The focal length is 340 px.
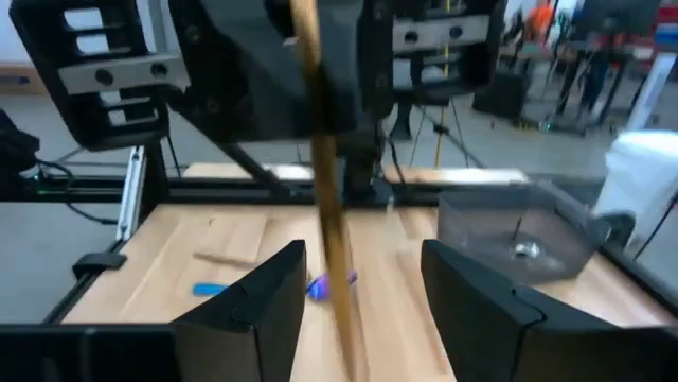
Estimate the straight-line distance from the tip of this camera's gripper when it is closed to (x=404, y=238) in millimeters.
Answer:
450

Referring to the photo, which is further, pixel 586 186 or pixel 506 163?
pixel 506 163

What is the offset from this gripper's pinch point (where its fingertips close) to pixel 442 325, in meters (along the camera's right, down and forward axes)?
(0.018, 0.017, -0.017)

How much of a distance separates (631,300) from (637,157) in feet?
6.11

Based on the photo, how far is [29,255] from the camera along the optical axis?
5.527 ft

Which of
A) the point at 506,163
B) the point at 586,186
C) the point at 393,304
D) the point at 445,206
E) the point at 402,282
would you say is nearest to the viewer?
the point at 393,304

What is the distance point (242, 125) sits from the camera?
0.13 m

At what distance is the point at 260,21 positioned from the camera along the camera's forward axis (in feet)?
0.35

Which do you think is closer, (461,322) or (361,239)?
(461,322)

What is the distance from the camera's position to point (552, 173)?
2.91m

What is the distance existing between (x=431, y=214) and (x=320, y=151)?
552 millimetres

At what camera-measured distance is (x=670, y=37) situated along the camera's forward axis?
352.3 centimetres

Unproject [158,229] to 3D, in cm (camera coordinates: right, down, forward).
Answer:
(-27.5, 5.6, 53.1)

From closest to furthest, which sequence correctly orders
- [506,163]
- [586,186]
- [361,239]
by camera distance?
[361,239], [586,186], [506,163]

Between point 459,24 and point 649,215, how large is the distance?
96.16 inches

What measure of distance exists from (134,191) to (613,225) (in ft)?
2.53

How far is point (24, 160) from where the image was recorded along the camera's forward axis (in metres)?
0.56

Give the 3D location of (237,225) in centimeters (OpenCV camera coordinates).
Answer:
(-15.7, 5.1, 55.1)

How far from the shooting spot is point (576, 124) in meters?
3.99

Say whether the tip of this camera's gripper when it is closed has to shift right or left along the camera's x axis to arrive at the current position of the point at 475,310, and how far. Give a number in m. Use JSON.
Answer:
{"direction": "right", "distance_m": 0.020}

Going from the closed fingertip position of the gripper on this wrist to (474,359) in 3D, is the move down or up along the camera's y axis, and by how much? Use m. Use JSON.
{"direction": "down", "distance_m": 0.019}

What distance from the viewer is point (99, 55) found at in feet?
0.44

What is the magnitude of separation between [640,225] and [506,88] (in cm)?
273.3

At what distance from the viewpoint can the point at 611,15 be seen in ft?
11.68

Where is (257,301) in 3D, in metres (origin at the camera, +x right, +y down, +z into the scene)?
(-0.015, 0.021, 0.065)

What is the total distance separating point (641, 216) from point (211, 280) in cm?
230.5
